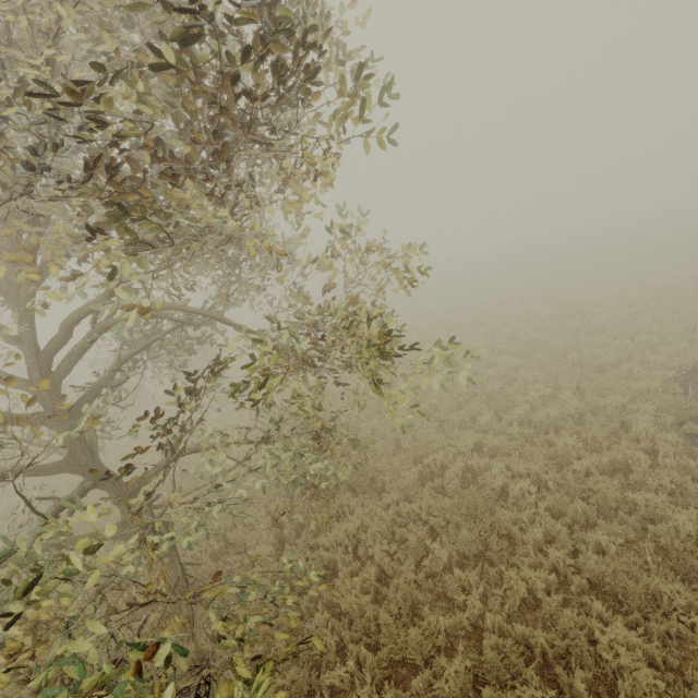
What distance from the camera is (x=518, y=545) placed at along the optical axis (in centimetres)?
633

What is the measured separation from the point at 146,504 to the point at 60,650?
3109 millimetres

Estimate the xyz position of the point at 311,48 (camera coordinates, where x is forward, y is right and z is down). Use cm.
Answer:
(262, -28, -226)

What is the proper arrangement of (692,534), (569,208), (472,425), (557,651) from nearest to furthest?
(557,651), (692,534), (472,425), (569,208)

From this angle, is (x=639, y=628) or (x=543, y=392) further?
(x=543, y=392)

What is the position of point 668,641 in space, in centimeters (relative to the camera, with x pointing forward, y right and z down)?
(457, 418, 384)

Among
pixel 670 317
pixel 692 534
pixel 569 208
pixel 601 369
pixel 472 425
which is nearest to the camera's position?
pixel 692 534

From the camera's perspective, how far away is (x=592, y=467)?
7.26m

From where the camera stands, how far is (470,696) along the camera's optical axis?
464 cm

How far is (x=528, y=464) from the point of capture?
291 inches

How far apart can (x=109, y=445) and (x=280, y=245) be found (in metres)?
15.1

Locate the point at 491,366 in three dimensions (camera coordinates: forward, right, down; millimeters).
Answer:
(13273, 5413, 684)

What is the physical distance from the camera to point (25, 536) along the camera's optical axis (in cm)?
1027

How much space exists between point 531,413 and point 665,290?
1054cm

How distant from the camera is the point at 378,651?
5.08 meters

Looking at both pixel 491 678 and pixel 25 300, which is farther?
pixel 25 300

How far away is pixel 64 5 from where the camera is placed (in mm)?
2449

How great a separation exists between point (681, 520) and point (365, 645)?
538 centimetres

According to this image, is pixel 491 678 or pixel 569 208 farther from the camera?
pixel 569 208

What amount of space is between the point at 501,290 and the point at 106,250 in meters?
22.7

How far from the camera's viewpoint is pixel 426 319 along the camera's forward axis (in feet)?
69.8

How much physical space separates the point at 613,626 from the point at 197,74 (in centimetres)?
769
